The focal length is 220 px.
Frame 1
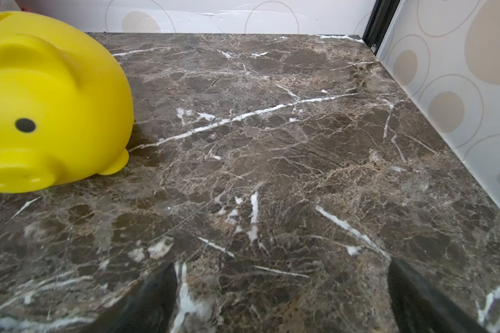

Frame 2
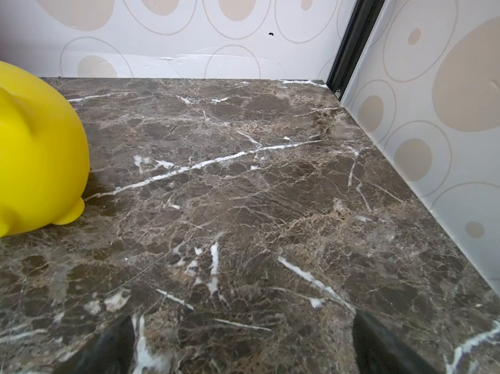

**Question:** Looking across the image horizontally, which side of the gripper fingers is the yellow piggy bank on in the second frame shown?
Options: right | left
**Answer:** left

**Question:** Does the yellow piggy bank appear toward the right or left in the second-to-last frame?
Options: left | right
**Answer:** left

